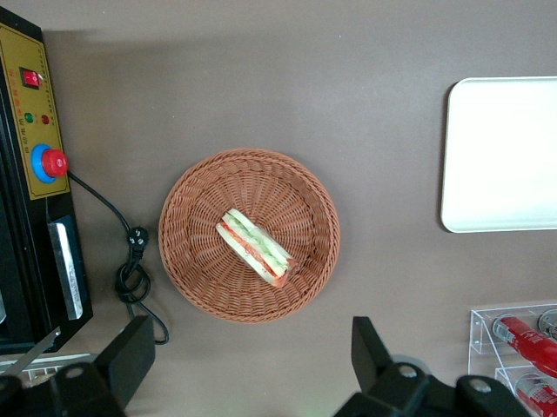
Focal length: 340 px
### how far is the basket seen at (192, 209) off the gripper centerline, left or right, in inches? Format: JSON Use signs: + is left.
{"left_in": 5.3}

### Would the hand remain short of the sandwich following a 26 inches forward move along its axis? Format: JSON
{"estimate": false}

### What is the remaining forward travel for the fingers to reach the basket, in inches? Format: JSON
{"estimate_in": 16.3}

### Which way should the end effector shift to line up with the sandwich, left or right? Format: JSON
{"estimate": "left"}

